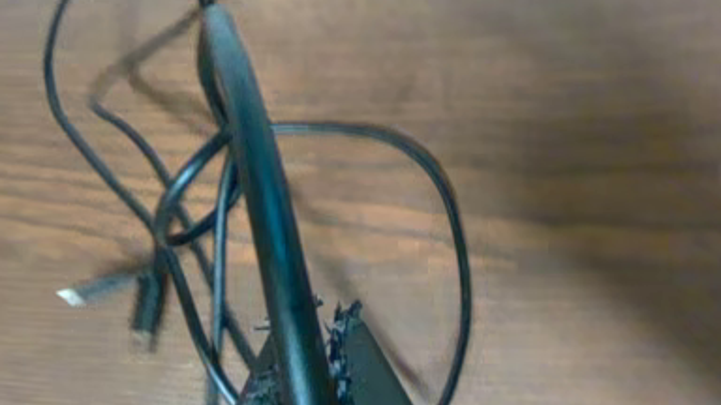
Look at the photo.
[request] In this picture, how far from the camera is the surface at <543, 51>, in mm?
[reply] 338 mm
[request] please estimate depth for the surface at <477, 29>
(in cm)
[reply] 34.6 cm
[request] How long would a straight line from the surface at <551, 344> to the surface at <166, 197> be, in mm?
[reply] 211 mm
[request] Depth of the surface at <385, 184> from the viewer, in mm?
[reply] 325 mm
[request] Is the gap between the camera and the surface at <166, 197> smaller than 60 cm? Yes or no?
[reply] yes
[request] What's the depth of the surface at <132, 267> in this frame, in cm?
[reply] 32.6 cm
